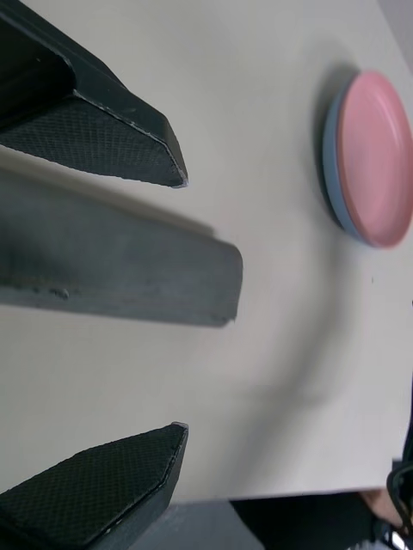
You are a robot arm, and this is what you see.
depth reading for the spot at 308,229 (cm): 32.3
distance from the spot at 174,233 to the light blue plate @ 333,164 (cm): 20.1
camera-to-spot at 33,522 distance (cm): 6.1
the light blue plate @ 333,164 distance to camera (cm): 31.4
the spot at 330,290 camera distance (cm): 34.8
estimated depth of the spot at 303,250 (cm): 31.8
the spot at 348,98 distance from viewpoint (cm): 31.6
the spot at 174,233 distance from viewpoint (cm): 19.0
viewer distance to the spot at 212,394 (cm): 24.8
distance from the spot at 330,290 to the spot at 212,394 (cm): 17.4
